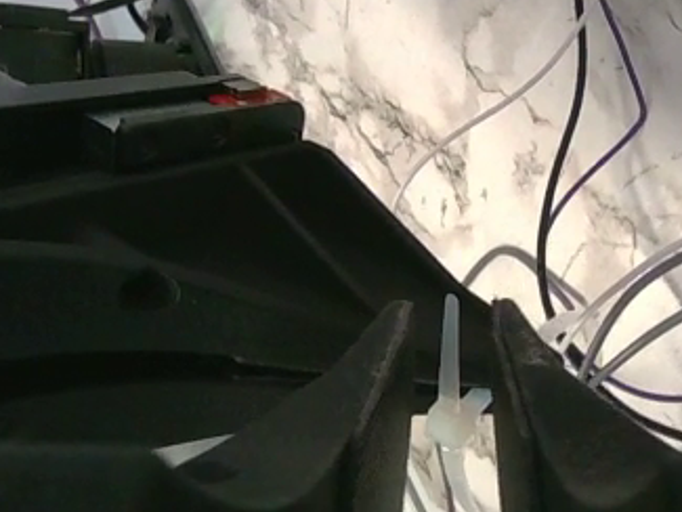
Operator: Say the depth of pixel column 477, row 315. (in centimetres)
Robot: 16.6
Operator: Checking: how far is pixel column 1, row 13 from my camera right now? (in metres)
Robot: 0.503
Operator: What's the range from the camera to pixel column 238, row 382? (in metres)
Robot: 0.156
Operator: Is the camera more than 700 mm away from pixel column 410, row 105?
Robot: No
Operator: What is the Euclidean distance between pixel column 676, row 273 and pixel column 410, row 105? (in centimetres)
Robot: 15.2
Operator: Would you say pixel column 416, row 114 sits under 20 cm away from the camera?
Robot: No
